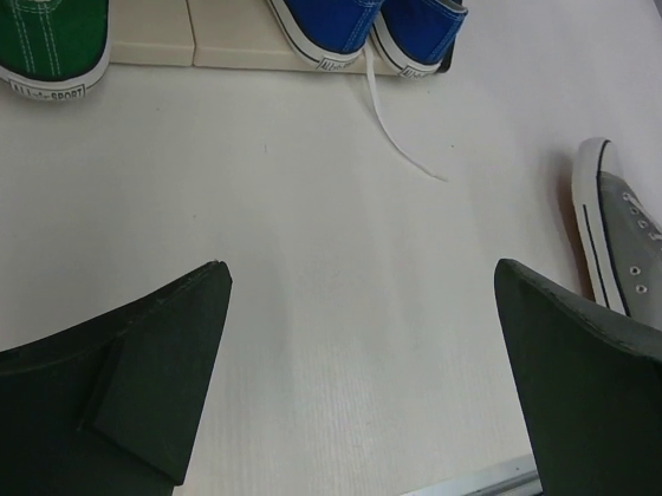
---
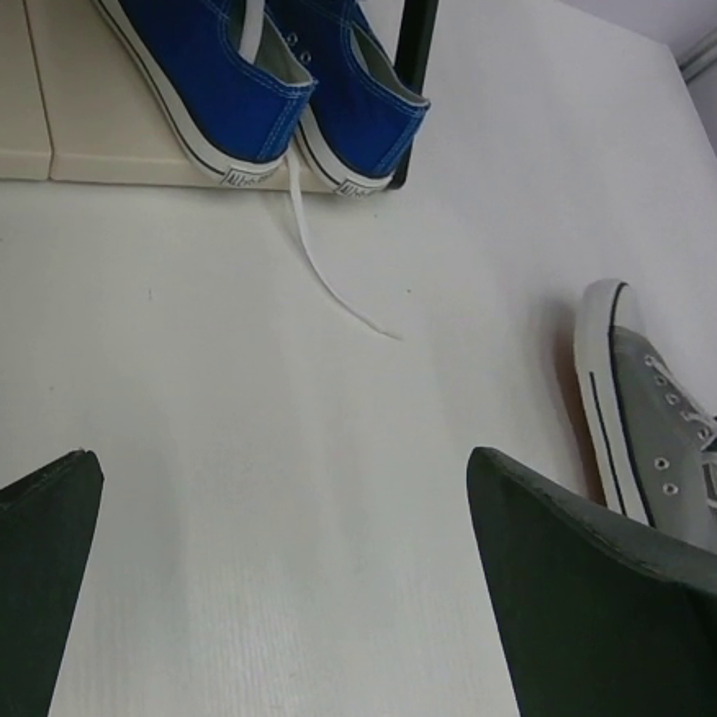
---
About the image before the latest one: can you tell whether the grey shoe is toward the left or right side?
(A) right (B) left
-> A
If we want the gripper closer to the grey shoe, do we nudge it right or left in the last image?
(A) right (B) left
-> A
